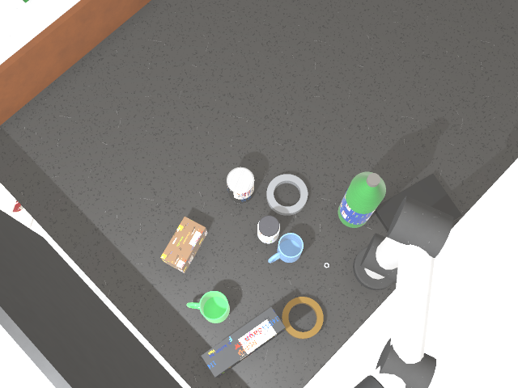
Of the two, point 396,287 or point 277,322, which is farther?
point 277,322

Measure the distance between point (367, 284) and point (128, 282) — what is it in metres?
0.64

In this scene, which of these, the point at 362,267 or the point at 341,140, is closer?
the point at 362,267

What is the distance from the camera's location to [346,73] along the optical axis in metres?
1.86

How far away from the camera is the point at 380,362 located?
134.5 centimetres

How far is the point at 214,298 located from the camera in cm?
167.0

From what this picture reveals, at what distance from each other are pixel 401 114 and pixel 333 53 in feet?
0.91

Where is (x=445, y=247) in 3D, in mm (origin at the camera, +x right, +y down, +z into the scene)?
(796, 230, 2652)

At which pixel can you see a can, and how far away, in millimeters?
(240, 185), 1648 millimeters

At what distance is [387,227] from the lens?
170.9 centimetres

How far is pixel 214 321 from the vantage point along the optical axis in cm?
159.6

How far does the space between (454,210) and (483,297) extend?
103.3 cm

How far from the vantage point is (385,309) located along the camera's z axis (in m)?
2.58

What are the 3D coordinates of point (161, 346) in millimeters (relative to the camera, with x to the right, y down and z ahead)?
(-257, 402, 1638)

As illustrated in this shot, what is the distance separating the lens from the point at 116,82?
185.0 centimetres

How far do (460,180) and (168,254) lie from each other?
84.7 cm

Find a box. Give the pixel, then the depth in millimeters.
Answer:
[184, 244], 1641 millimeters

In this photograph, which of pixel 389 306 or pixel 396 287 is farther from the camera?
pixel 389 306

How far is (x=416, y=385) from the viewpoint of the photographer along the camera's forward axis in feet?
4.21
